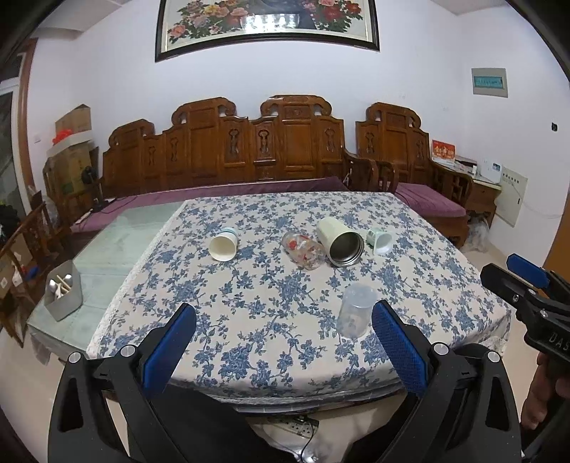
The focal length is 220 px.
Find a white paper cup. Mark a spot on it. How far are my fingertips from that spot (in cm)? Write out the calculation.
Where the fingertips would meet: at (284, 299), depth ≈ 13.1 cm
White paper cup: at (223, 245), depth ≈ 52.2 cm
Forward = object depth − fingertip depth = 52.2 − 13.1 = 39.1 cm
Right of the fingertips ≈ -15.0 cm
Down from the fingertips ≈ -2.7 cm
Distance = √(forward² + right² + down²) = √(39.1² + (-15.0)² + (-2.7)²) = 42.0 cm
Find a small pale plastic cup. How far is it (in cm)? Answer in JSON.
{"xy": [379, 242], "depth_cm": 53.5}
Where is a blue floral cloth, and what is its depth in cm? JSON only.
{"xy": [249, 313], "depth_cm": 39.0}
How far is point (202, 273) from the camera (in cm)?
48.9
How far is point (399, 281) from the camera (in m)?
0.450
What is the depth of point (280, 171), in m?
1.519
